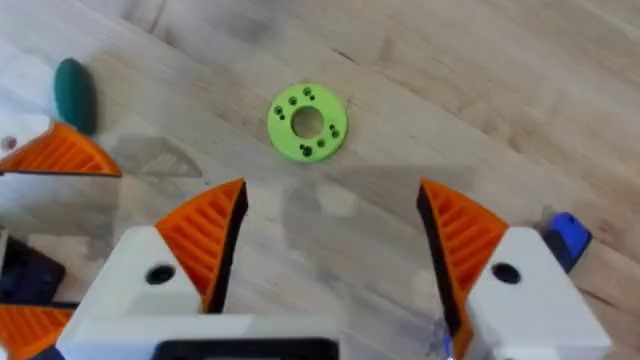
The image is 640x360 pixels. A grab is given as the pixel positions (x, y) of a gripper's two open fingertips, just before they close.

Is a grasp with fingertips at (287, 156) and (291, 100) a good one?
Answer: No

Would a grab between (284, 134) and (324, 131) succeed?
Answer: No

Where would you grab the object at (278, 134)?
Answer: [[263, 125], [304, 124]]

